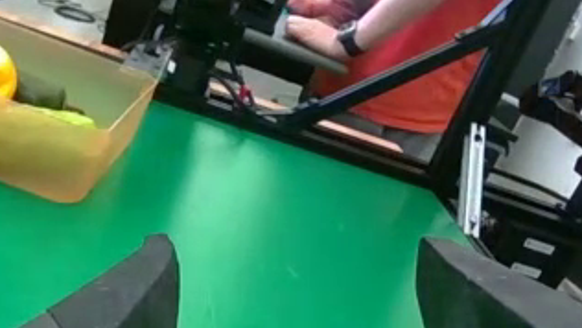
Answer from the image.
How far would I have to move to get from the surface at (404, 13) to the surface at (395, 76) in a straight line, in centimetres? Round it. Close to 26 centimetres.
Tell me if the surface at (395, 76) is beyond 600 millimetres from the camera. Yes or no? yes
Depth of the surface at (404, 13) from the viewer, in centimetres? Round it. Looks like 98 centimetres.
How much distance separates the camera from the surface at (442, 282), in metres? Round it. The depth is 0.10 metres.
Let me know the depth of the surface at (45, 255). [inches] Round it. Close to 15 inches.
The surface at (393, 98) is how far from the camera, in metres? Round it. The camera is 0.99 metres from the surface at (393, 98).
